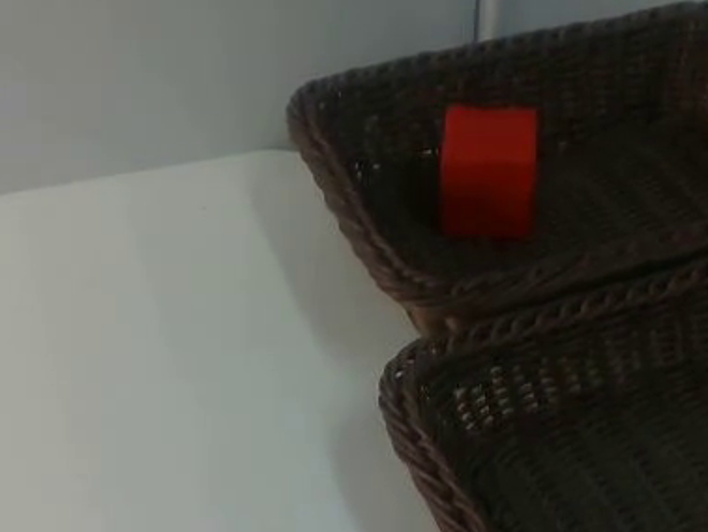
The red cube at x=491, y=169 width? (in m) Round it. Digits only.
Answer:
0.05
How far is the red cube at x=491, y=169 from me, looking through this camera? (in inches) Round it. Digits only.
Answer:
23
